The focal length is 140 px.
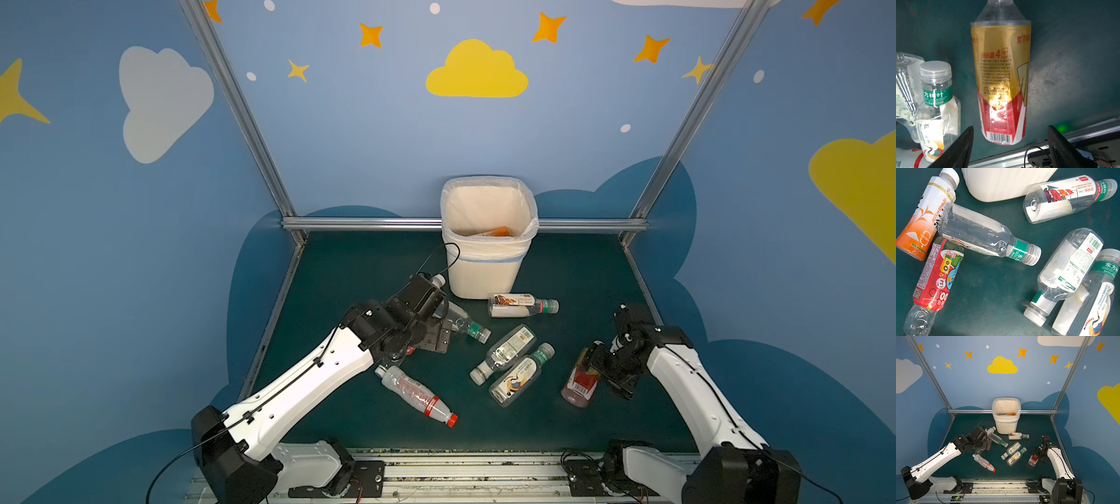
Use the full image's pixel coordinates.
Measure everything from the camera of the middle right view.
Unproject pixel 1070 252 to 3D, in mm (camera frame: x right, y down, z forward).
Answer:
(116, 4, 312)

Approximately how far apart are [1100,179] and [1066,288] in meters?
0.302

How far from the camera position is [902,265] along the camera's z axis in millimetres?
255

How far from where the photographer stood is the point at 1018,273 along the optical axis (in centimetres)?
32.6

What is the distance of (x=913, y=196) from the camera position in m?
0.296

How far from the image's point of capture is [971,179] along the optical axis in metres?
0.283

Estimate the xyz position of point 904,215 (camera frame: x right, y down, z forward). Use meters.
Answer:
(-0.232, -0.079, 0.280)

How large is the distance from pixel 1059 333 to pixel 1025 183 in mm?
286

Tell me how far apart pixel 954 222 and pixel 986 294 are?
15.4 centimetres

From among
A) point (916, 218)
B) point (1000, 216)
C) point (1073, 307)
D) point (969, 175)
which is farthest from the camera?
point (1000, 216)

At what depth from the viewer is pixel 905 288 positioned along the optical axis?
0.809 feet

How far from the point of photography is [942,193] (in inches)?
10.30

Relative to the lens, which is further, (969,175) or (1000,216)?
(1000,216)

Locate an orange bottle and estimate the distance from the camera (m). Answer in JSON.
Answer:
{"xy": [924, 219], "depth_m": 0.241}

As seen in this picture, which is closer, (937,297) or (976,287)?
(937,297)

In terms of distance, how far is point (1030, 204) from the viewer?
328 mm

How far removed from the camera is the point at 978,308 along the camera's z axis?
0.926ft

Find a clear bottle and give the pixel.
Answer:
(978, 229)

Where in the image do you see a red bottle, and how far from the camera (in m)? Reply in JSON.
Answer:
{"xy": [937, 275], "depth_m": 0.219}

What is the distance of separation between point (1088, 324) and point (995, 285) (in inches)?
6.98
